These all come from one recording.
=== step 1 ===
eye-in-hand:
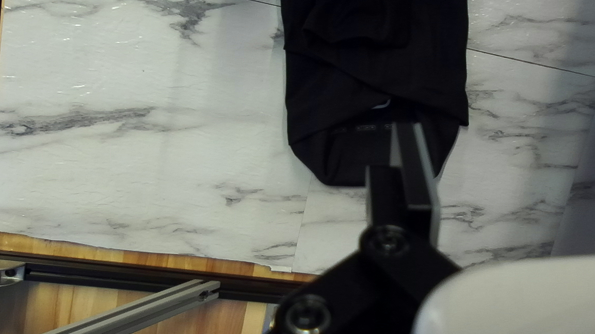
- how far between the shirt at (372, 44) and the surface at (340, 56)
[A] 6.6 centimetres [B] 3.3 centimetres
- B
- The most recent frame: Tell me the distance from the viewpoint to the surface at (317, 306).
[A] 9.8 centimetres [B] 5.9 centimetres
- A
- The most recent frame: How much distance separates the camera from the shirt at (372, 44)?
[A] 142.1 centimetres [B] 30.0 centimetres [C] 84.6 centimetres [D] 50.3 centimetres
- D
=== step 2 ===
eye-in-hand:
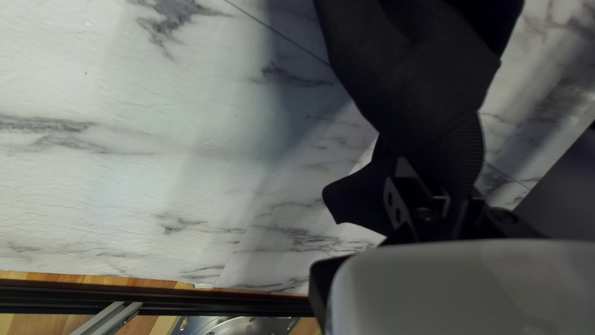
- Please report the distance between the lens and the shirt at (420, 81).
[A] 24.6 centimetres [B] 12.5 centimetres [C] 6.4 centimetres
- B
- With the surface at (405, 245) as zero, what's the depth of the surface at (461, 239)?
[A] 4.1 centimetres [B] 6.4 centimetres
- A
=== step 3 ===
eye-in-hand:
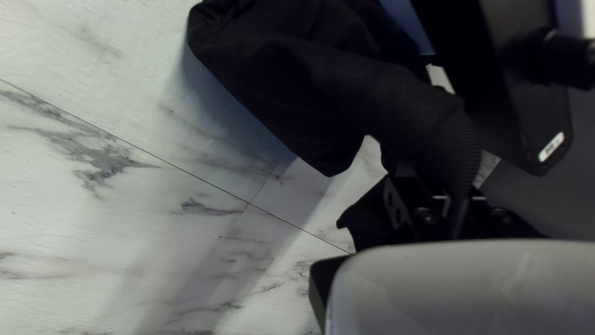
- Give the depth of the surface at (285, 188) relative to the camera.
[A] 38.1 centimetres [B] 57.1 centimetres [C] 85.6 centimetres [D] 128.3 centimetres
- A
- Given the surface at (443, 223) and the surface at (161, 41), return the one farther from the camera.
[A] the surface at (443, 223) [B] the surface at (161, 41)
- B
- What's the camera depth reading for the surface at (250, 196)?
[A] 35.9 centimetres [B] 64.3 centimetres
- A
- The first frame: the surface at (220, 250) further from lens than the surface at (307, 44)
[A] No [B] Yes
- B
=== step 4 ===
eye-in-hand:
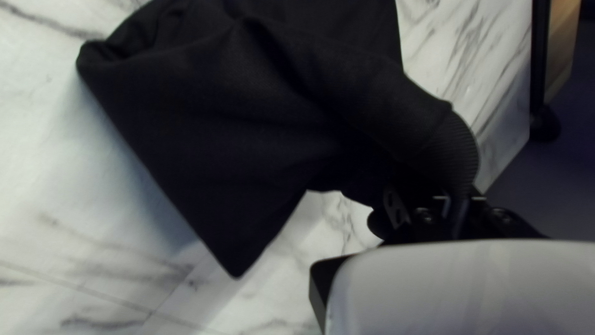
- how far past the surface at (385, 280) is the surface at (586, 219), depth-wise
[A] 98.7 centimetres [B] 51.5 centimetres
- B
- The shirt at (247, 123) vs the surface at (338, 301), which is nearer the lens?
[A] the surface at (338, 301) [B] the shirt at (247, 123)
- A
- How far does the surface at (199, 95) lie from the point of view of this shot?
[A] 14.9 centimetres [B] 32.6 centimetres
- A
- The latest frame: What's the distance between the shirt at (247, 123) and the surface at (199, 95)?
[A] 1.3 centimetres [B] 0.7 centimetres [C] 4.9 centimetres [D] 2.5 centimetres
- D
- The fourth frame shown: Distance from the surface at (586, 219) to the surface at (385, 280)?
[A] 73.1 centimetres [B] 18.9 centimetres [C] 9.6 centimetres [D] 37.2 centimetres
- A
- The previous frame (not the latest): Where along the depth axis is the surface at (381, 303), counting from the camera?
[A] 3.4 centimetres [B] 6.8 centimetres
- B
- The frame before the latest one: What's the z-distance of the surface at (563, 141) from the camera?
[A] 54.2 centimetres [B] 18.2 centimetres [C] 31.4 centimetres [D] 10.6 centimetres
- B
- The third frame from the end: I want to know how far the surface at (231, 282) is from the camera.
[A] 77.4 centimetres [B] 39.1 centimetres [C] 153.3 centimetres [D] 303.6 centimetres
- B
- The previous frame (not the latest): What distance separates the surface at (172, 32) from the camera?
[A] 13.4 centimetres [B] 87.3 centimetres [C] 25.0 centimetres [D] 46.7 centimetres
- C
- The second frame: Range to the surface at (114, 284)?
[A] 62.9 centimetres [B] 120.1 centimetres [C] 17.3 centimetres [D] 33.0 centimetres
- D
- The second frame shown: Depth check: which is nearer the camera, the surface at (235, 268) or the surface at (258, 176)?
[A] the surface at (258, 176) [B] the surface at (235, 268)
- A
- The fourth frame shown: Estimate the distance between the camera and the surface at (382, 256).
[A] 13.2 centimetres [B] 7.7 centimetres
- B
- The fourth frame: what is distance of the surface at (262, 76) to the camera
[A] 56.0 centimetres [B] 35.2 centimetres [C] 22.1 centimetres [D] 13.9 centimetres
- D
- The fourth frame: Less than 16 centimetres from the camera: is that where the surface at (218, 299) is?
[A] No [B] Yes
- A
